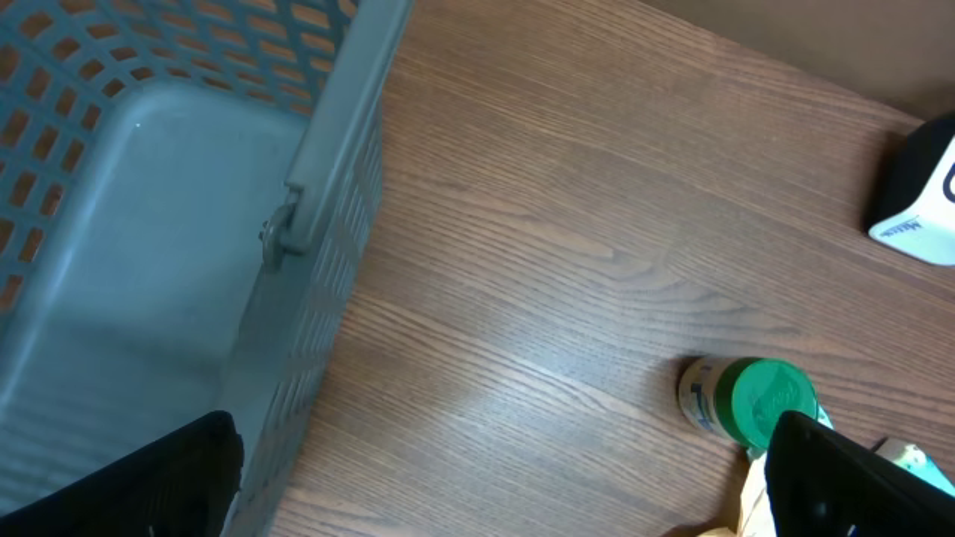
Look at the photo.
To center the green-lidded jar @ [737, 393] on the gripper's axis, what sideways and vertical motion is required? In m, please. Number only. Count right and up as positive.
(0.156, -0.122)
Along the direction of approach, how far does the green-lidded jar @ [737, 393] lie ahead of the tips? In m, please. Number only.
0.157
